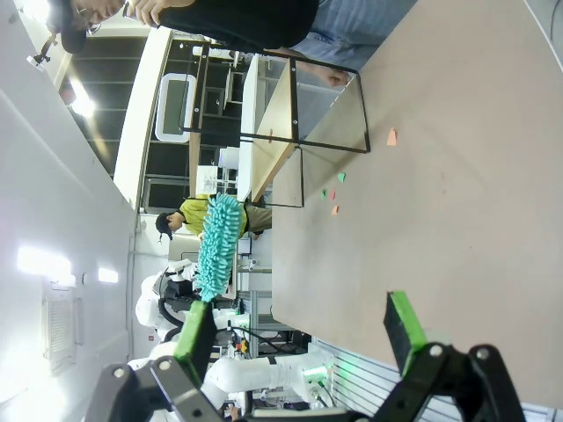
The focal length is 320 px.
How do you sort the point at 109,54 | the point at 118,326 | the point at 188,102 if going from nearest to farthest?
the point at 188,102
the point at 118,326
the point at 109,54

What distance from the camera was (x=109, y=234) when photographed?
4.096 meters

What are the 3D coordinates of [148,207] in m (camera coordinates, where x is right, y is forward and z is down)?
(-2.351, 5.198, -0.177)

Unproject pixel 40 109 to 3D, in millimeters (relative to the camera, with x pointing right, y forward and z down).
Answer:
(-2066, 2023, -922)

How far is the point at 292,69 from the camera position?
23.33 inches

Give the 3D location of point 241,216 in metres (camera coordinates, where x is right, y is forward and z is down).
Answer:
(-0.100, 0.765, -0.001)

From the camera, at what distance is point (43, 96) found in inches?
79.36

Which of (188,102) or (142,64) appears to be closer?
(188,102)

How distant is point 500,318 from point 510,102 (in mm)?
244

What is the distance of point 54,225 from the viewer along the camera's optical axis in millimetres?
2501

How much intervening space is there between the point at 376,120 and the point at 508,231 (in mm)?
358

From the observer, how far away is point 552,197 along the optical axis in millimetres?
228

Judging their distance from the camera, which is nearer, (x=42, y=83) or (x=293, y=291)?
(x=293, y=291)

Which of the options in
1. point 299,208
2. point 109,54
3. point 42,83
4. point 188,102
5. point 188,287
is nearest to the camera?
point 188,102

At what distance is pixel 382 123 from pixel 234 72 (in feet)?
14.159

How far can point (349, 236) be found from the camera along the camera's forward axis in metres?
0.667

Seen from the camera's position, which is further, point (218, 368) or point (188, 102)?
point (218, 368)

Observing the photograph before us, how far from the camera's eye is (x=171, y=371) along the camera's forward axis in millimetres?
92

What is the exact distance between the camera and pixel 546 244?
0.233 m

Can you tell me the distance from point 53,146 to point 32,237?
89.2 cm

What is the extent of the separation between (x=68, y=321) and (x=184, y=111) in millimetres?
3182

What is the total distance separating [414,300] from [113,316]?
187.49 inches

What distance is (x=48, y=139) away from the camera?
2.251 meters
